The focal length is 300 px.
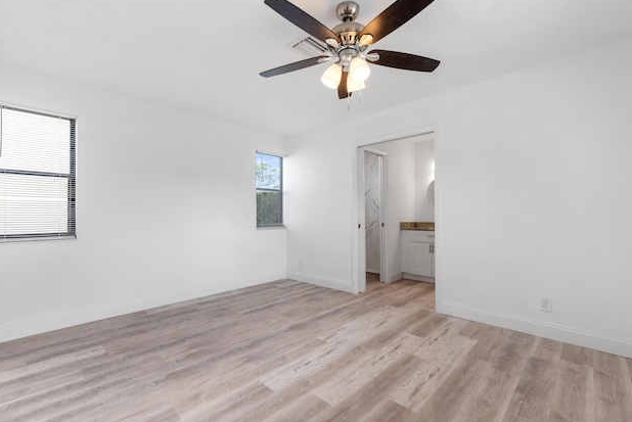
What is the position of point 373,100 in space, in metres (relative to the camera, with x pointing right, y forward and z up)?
(0.69, 3.56, 1.33)

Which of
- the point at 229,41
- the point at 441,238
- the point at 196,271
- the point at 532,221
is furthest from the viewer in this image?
the point at 196,271

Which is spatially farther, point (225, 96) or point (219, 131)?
point (219, 131)

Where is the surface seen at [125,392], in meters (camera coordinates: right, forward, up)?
(-1.24, 1.92, -1.19)

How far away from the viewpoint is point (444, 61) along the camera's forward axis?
8.74 ft

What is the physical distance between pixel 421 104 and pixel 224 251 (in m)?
3.32

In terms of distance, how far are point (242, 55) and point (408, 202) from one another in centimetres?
393

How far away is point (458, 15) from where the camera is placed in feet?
6.68

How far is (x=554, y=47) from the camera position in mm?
2467

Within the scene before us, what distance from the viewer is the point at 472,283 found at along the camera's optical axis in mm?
3143

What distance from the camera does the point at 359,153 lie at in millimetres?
4310

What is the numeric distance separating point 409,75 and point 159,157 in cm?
306

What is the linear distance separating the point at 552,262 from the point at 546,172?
819mm

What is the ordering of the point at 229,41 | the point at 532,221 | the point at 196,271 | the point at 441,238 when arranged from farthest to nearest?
the point at 196,271 > the point at 441,238 > the point at 532,221 > the point at 229,41

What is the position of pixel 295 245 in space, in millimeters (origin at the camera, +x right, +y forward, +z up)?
(-360, 5075, -599)

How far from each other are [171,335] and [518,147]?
3.79 meters

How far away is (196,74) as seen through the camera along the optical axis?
9.47 feet

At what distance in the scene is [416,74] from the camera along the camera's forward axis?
285 cm

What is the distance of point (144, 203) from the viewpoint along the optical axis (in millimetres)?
3583

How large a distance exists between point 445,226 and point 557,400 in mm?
1813

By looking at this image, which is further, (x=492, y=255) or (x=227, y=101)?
(x=227, y=101)

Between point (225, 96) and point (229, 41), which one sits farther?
point (225, 96)

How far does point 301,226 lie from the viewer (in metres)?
4.99
